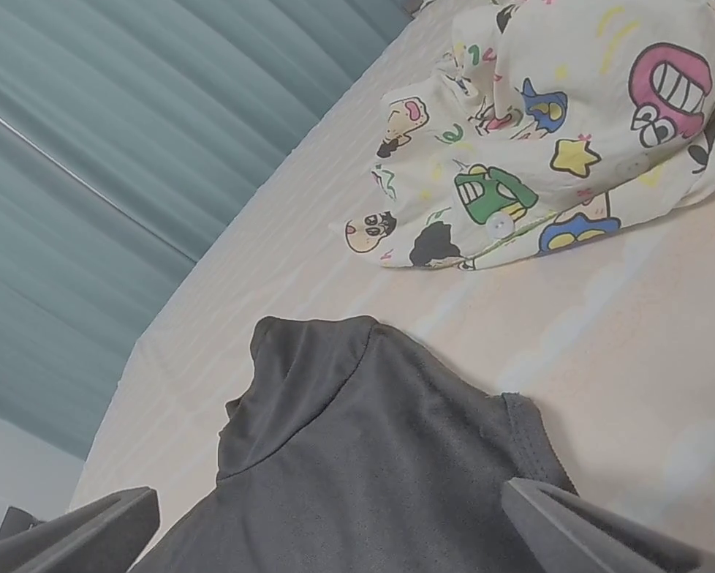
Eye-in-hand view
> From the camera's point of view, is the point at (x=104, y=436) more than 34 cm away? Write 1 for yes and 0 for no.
1
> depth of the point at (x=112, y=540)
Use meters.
0.061 m
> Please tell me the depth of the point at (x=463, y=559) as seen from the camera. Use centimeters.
12.5 cm
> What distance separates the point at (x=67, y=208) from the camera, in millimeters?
1338 mm
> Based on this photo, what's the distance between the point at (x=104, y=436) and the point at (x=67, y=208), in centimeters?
108.8 cm
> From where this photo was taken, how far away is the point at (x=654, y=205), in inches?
5.7 in
